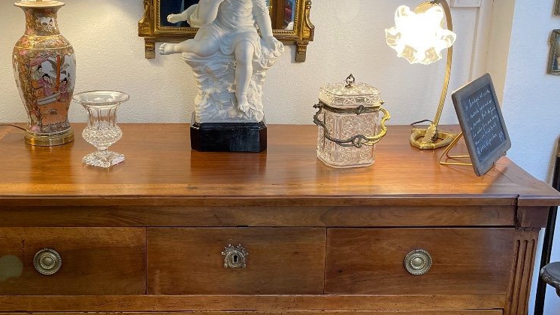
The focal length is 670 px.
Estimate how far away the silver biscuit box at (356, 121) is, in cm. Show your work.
Opposite edges: (351, 74), (351, 168)
True size: about 24.1 cm
Apparent size = 168 - 74 = 94 px
Distance from the camera = focal length * true size / apparent size = 670 * 24.1 / 94 = 171.8 cm
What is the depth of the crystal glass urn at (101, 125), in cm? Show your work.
Opposite edges: (102, 90), (102, 169)
True size: about 20.3 cm
Apparent size = 169 - 90 = 79 px
Distance from the camera = focal length * true size / apparent size = 670 * 20.3 / 79 = 172.2 cm
